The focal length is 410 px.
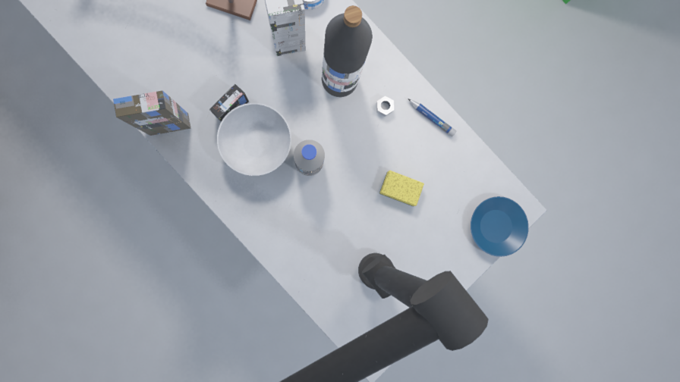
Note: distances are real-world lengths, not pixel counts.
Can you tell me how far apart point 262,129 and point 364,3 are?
1.00 m

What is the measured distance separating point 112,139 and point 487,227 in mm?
1391

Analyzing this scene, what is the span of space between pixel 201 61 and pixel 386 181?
1.698 ft

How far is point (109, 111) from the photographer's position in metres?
1.58

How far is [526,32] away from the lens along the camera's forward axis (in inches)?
68.14

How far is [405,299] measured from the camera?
23.13 inches

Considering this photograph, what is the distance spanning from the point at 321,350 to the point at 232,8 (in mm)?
1218

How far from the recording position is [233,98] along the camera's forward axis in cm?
89.6

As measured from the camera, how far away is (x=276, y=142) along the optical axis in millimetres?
957

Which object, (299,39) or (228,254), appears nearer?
(299,39)

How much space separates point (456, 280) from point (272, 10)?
61.0 centimetres

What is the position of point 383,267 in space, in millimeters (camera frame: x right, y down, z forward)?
(86, 150, 808)

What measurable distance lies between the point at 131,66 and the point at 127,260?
0.87m

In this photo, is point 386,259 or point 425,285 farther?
point 386,259

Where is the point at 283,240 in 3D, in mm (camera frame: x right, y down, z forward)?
(-131, 115, 947)

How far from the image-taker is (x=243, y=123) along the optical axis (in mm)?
948

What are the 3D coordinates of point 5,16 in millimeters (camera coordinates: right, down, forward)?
(-1287, -673, 1580)

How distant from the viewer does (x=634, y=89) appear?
5.732ft

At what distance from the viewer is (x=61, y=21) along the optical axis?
0.95 metres

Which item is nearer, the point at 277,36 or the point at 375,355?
the point at 375,355

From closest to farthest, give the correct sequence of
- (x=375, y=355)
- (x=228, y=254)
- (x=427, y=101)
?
(x=375, y=355), (x=427, y=101), (x=228, y=254)

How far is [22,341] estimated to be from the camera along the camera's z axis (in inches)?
58.94

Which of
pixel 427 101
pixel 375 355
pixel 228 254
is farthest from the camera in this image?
pixel 228 254
